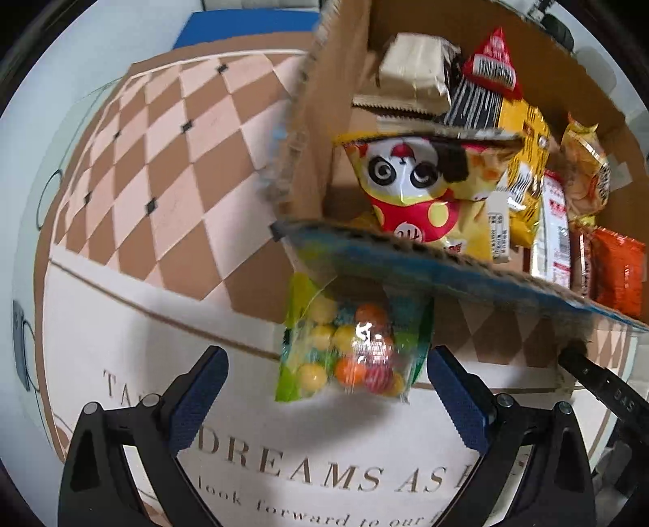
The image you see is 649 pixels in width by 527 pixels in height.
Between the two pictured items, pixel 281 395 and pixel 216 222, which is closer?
pixel 281 395

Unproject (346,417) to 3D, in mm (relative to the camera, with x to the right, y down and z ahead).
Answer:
(13, 93, 145)

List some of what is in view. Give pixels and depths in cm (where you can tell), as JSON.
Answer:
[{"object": "cardboard box", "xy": [316, 133]}, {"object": "table", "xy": [133, 332], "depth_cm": 15.0}, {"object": "panda packet", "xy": [409, 183], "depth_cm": 8.4}]

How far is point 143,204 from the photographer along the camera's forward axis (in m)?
0.162

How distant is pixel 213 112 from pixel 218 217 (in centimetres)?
10.8

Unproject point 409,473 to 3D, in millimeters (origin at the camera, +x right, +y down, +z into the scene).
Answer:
(63, 152, 139)

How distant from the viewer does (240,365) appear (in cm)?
14.9

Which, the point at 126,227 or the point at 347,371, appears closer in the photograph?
the point at 347,371

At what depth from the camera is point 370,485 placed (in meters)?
0.138

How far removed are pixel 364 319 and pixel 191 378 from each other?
3.57 inches

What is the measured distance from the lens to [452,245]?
0.288 ft

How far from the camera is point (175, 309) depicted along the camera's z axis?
0.501ft

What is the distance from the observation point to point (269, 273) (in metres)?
0.156

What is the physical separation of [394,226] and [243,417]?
15.2cm

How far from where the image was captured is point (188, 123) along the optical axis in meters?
0.170

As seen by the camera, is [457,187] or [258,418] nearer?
[457,187]

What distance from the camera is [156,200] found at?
16.2 cm

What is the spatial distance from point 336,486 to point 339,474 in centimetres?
1.4
